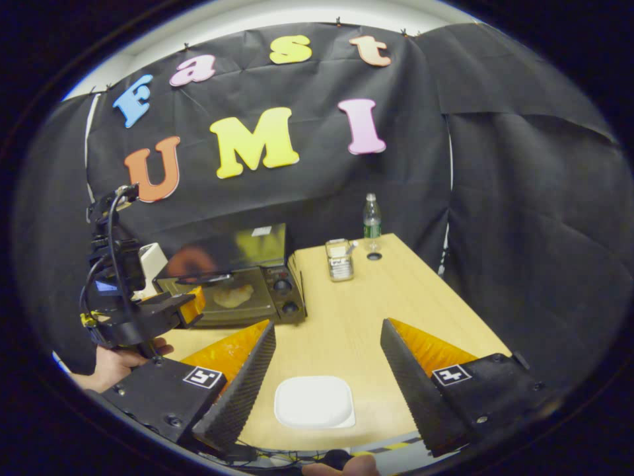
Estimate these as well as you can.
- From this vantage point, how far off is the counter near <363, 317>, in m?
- I'd say 0.459 metres.
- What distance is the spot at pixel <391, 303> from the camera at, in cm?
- Looks like 48.6 centimetres.
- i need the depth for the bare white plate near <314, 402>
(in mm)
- Maybe 257 millimetres.
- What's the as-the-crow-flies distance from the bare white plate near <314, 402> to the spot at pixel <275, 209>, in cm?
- They're about 78.7 centimetres apart.
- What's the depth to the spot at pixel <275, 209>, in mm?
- 876 millimetres from the camera.
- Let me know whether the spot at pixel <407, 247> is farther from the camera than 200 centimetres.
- no
